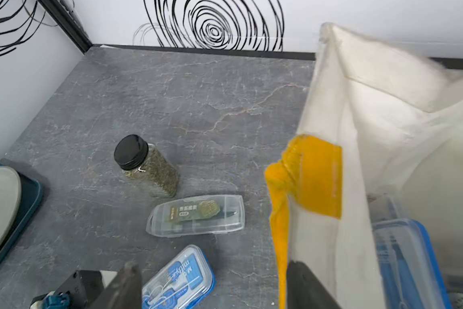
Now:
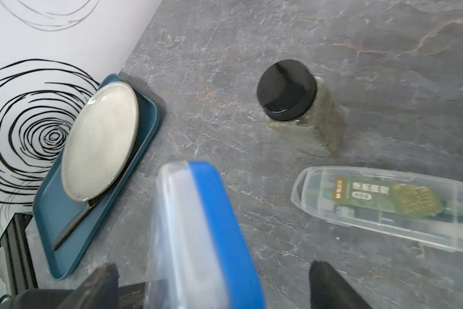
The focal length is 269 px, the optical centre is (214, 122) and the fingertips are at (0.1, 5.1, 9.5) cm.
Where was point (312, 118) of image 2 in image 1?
[148, 167]
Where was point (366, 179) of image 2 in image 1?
[186, 203]
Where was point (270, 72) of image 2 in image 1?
[124, 142]
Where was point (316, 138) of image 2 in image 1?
[153, 180]
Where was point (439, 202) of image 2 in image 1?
[219, 207]
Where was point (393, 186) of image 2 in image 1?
[199, 203]
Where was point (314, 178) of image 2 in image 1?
[159, 211]
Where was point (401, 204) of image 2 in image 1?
[202, 213]
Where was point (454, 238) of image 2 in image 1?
[226, 225]
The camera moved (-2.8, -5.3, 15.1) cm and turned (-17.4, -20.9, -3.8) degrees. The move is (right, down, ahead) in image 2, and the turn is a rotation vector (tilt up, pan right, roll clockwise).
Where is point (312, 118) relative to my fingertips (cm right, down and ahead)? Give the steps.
Same point in image 1: (148, 167)
Lens distortion: small
Corrected for the turn = (148, 167) rotated by (17.4, 20.9, 3.8) degrees = (248, 83)
Parallax in x = 248 - 312 = -64 px
Pixels from centre = 248 - 214 = 34 px
Depth = (focal length × move right - pixels from centre × move ahead) / parallax = (269 × (-2.8) - 34 × 15.1) / (-64) = (-753.2 - 513.4) / (-64) = -1266.6 / (-64) = 19.8 cm
Right of the camera = (x - centre x) × depth / focal length = (312 - 214) × 19.8 / 269 = 7.2 cm
Down from the camera = (y - centre y) × depth / focal length = (118 - 122) × 19.8 / 269 = -0.3 cm
From the fingertips = (right, down, depth) - fingertips = (7.2, -0.3, 19.8) - (0.1, 5.1, 9.5) = (7.1, -5.4, 10.3) cm
Would the fingertips close on that exact spot? no
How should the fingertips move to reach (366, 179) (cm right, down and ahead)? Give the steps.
Same point in image 1: (186, 203)
Lens distortion: small
Corrected for the turn = (186, 203) rotated by (17.4, 20.9, 3.8) degrees = (283, 120)
Parallax in x = 283 - 366 = -83 px
Pixels from centre = 283 - 214 = 69 px
Depth = (focal length × move right - pixels from centre × move ahead) / parallax = (269 × (-2.8) - 69 × 15.1) / (-83) = (-753.2 - 1041.9) / (-83) = -1795.1 / (-83) = 21.6 cm
Right of the camera ≈ 12.2 cm
Down from the camera ≈ 4.3 cm
From the fingertips = (right, down, depth) - fingertips = (12.2, 4.3, 21.6) - (0.1, 5.1, 9.5) = (12.1, -0.8, 12.1) cm
Would the fingertips close on that exact spot? no
